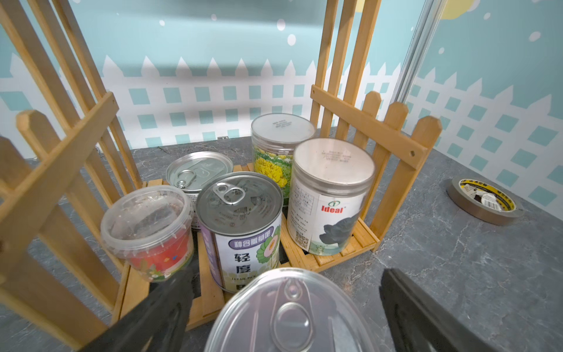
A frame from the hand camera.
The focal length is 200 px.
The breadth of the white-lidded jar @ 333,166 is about 72 mm.
